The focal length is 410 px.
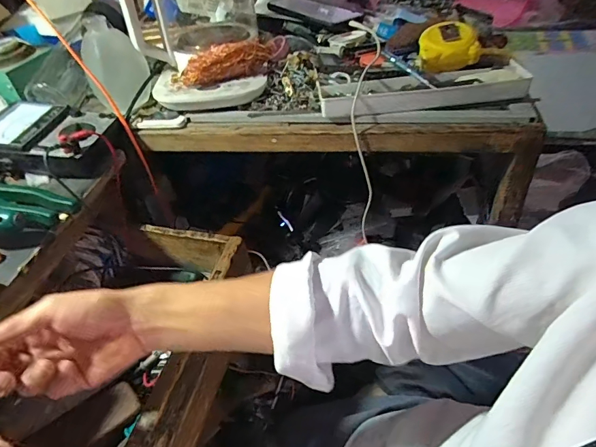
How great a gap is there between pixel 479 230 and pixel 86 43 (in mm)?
560

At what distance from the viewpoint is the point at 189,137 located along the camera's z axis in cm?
59.6

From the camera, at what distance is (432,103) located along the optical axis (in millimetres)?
537

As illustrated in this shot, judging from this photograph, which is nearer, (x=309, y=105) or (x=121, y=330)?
(x=121, y=330)

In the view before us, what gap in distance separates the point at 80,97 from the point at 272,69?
0.325 m

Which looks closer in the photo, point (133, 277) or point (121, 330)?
point (121, 330)

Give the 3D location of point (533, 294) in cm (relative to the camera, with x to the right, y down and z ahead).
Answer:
(16.1, 4.9, 28.3)

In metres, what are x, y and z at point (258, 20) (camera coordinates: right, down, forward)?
(-0.066, -0.340, 0.689)

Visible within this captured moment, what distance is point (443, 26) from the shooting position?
0.566 meters

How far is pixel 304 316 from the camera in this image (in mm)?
365

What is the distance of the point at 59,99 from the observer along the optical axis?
609mm

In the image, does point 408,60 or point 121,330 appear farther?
point 408,60

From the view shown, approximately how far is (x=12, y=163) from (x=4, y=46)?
232 millimetres

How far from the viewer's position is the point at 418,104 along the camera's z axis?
53.6 cm

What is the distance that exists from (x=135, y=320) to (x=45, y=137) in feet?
1.052

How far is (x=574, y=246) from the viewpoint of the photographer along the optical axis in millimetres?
270

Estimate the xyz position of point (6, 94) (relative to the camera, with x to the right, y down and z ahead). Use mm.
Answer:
(-464, -205, 655)

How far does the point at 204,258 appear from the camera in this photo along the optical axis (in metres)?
0.589

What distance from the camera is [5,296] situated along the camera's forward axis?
0.423 m

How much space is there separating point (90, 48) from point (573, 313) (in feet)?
2.046

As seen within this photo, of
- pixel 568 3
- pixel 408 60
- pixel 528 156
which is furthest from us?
pixel 568 3

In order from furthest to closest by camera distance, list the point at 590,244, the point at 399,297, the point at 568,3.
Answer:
the point at 568,3, the point at 399,297, the point at 590,244

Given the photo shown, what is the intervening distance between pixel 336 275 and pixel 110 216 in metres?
0.378
